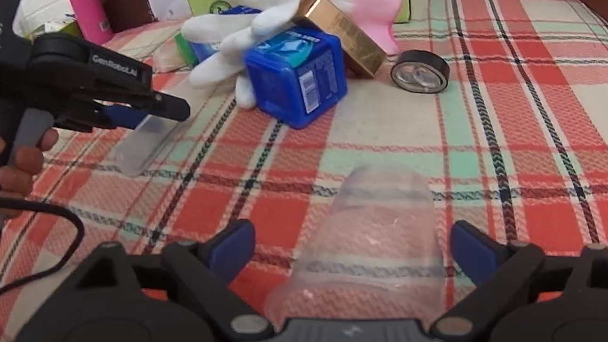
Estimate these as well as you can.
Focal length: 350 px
<question>After img = np.flipud(img), which side of the black tape roll at x=420, y=72 is the stick at x=146, y=142 on, right or left?
A: right
B: left</question>
<answer>B</answer>
<question>Which side of the black tape roll at x=420, y=72 is the inner side, facing the stick at x=146, y=142, in the image, right or left?
A: left
B: right</question>
<answer>A</answer>
